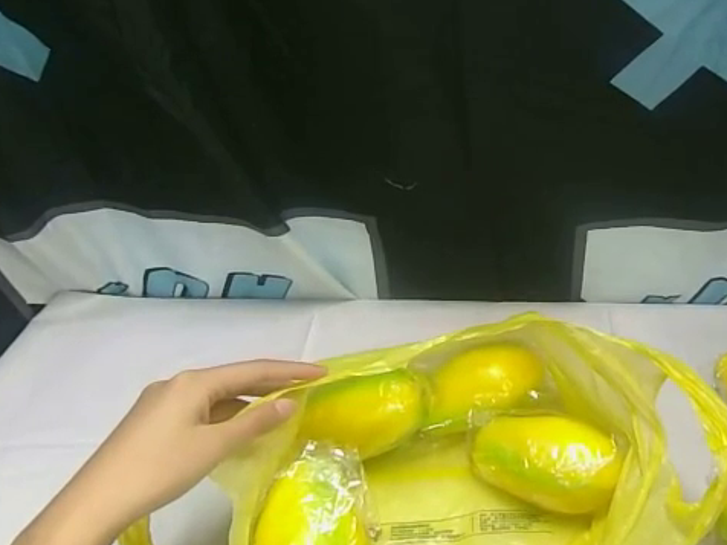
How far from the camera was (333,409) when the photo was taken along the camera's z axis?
555mm

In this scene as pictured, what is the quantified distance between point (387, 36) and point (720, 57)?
24.6 cm

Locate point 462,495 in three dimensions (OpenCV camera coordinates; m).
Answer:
(0.074, 0.181, 0.560)

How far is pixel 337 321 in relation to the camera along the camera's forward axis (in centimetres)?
73.8

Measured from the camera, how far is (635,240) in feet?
2.151

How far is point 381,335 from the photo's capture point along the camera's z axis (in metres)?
0.711

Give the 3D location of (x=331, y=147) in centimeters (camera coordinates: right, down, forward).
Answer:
(-2.5, -11.6, 62.5)

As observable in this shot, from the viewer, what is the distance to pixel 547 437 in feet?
1.682

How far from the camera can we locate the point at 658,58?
494 mm

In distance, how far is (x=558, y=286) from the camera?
0.704 metres

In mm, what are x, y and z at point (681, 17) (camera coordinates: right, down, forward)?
(218, -196, 468)

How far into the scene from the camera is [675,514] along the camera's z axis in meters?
0.443

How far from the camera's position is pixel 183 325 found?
2.471 feet
